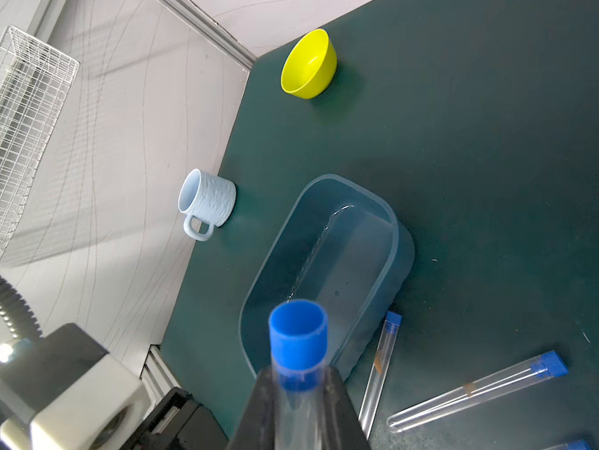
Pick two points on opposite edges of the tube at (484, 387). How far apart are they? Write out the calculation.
Real span: about 15.9 cm
Edges: (387, 422), (562, 361)
Span in the image = sqrt((562 - 387)^2 + (422 - 361)^2) = 185 px
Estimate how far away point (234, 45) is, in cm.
75.9
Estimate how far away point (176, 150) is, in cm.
71.4
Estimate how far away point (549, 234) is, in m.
0.259
